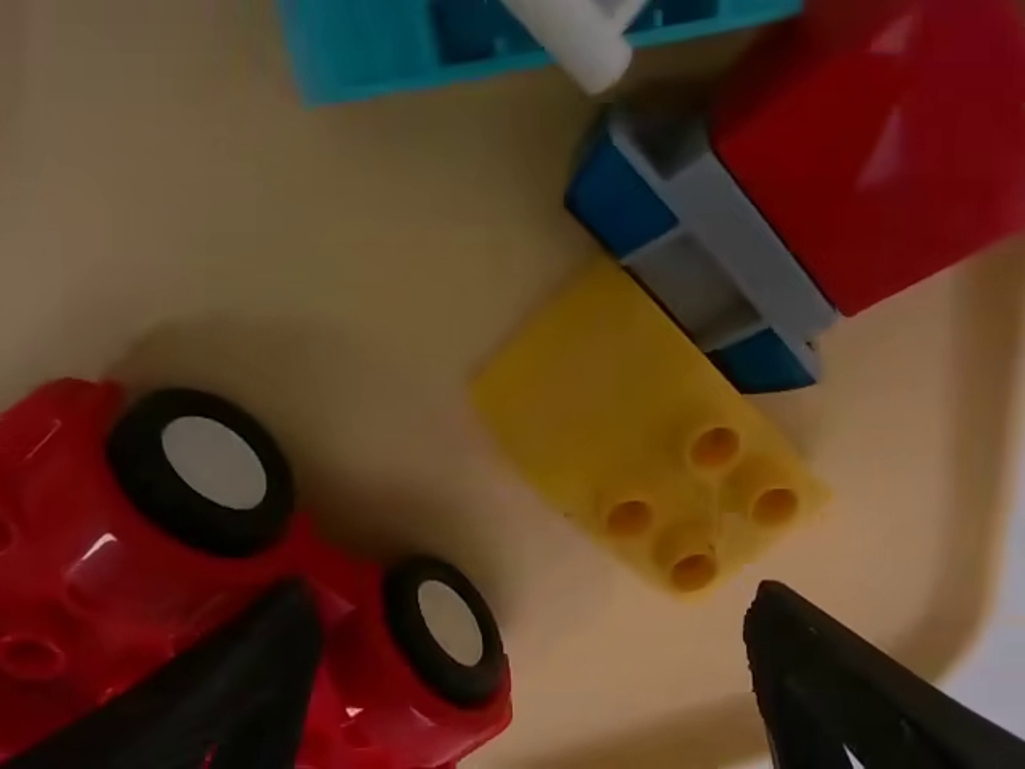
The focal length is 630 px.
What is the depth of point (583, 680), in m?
0.141
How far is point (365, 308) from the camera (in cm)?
9.7
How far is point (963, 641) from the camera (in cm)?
14.5
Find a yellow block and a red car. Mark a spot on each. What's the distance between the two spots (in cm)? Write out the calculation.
Yellow block: at (617, 423), depth ~ 9.3 cm
Red car: at (96, 616), depth ~ 7.6 cm
Gap in the image plane ~ 7.0 cm
Depth gap = 9.3 - 7.6 = 1.7 cm
Total distance = sqrt(gap in the image plane**2 + depth gap**2) = sqrt(7.0**2 + 1.7**2) = 7.2 cm
